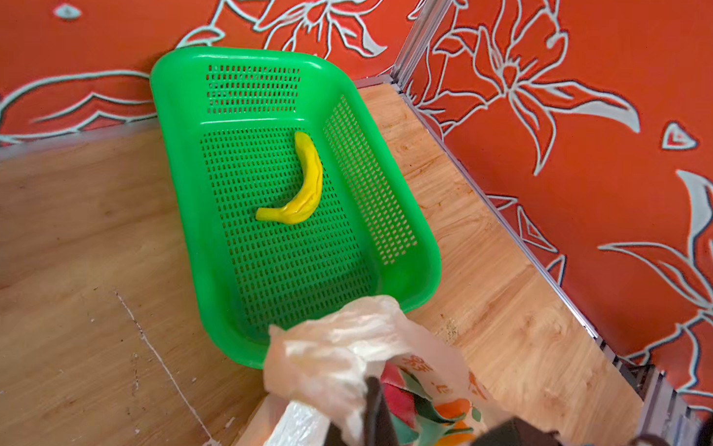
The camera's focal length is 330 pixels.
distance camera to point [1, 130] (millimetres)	370
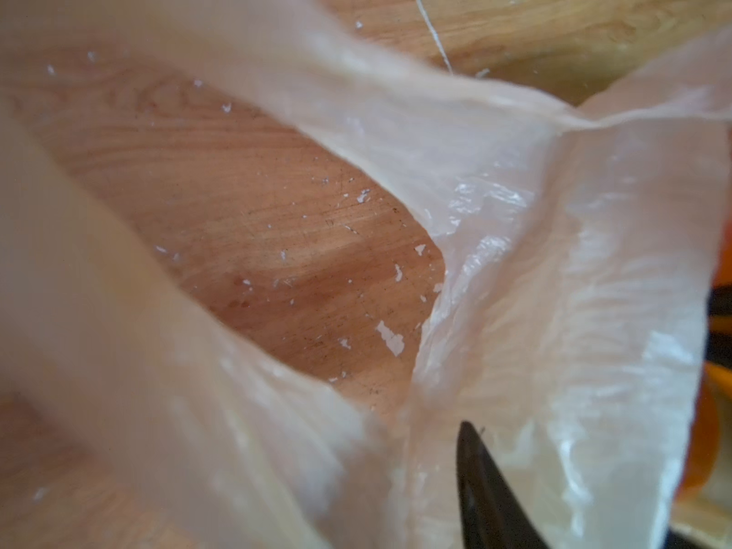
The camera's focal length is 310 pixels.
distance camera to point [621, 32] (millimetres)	187
